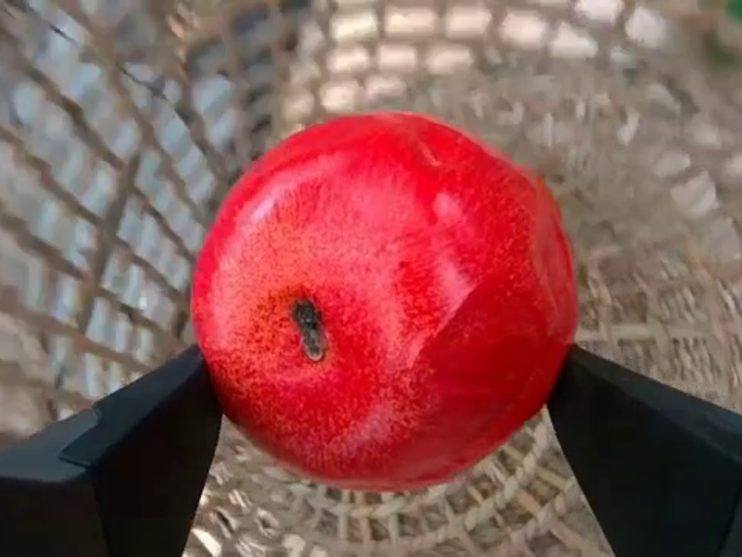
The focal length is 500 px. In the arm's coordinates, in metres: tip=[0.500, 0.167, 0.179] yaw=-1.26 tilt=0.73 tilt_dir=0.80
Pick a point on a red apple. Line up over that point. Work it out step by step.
Red apple: pixel (384, 294)
Spot straight below the gripper: (388, 370)
Error right in the image: about 0.012 m
Error up in the image: about 0.007 m
Image right, in the arm's axes = (cos(yaw), sin(yaw)) = (cos(-1.26), sin(-1.26)) = (0.306, -0.952)
Image up, in the arm's axes = (-sin(yaw), cos(yaw)) = (0.952, 0.306)
Move = error right * image right + error up * image up = 0.012 * (0.306, -0.952) + 0.007 * (0.952, 0.306) = (0.010, -0.009) m
New position = tip + move = (0.500, 0.167) + (0.010, -0.009) = (0.510, 0.158) m
Distance to move = sqrt(0.010^2 + (-0.009)^2) = 0.013 m
Already lined up (within 0.02 m)? 0.013 < 0.02, so yes
